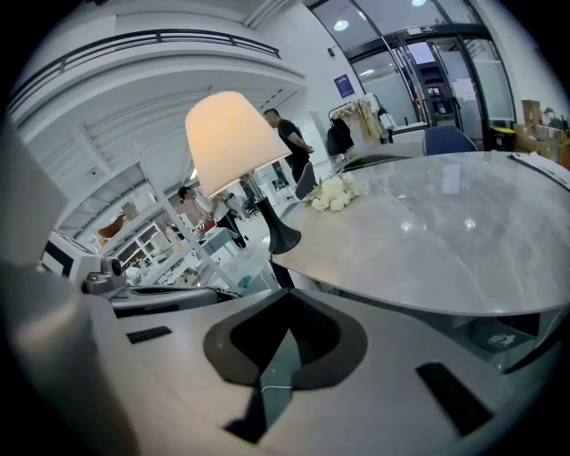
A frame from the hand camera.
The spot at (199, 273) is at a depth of 124.7 centimetres.
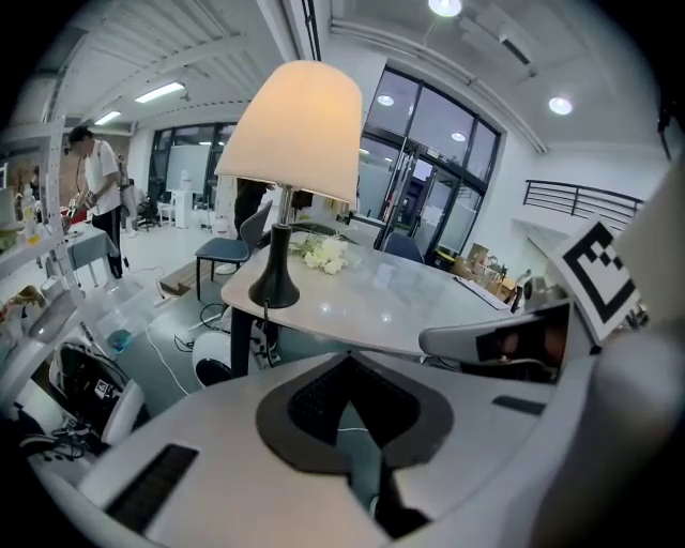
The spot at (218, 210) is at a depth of 264.2 centimetres.
